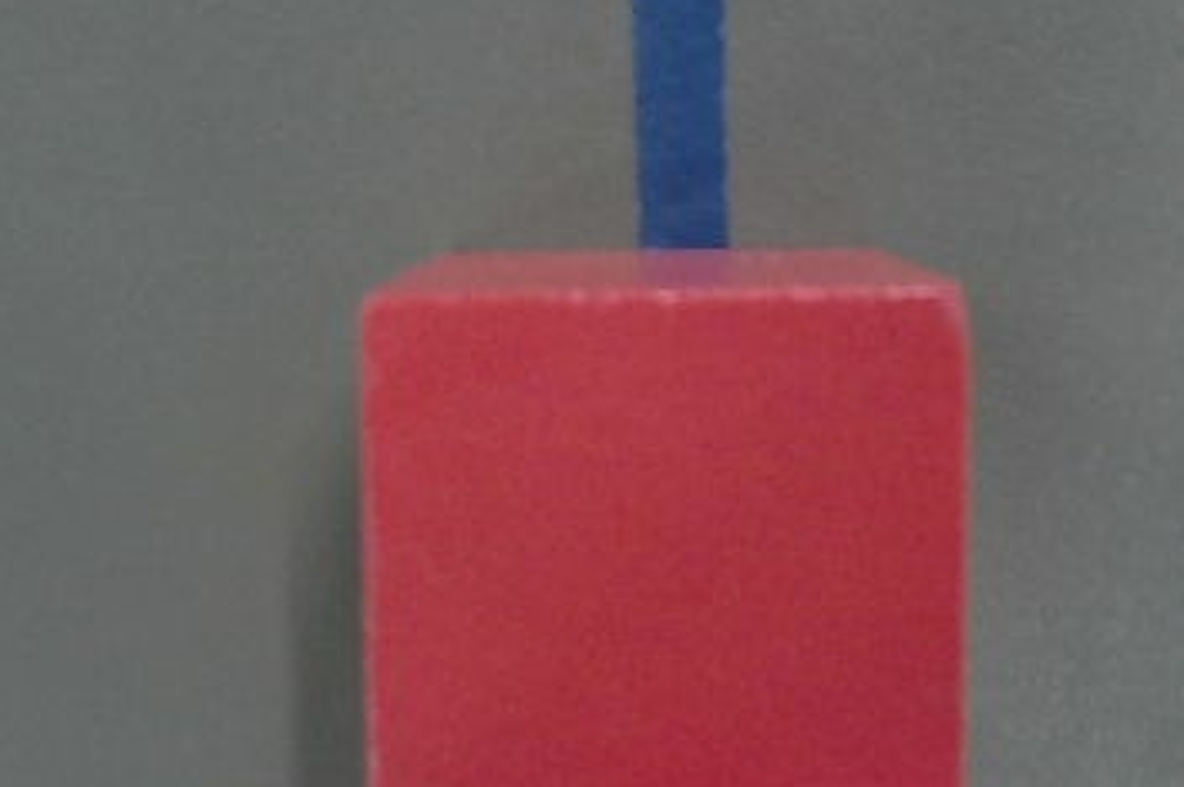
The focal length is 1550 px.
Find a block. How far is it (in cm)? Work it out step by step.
Location: (664, 479)
Endpoints: (368, 573), (963, 573)
Size in pixels = 963 - 368 = 595 px
True size ≈ 4.7 cm
Distance from the camera = focal length · true size / size in pixels = 1550 · 4.7 / 595 = 12.2 cm
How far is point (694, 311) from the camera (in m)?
0.119
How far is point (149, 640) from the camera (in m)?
0.180
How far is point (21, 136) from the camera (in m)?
0.173
